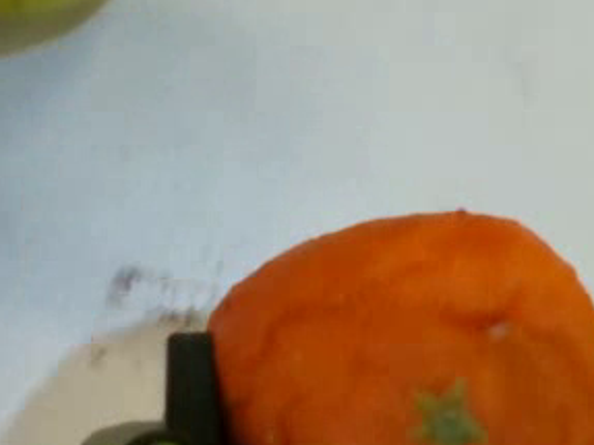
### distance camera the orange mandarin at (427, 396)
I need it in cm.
15.2 cm.

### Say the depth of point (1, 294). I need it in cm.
26.9 cm.

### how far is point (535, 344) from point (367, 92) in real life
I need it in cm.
14.8 cm.

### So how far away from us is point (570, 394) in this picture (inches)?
6.1 in.

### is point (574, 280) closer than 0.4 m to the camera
Yes.

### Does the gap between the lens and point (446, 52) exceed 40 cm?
No.

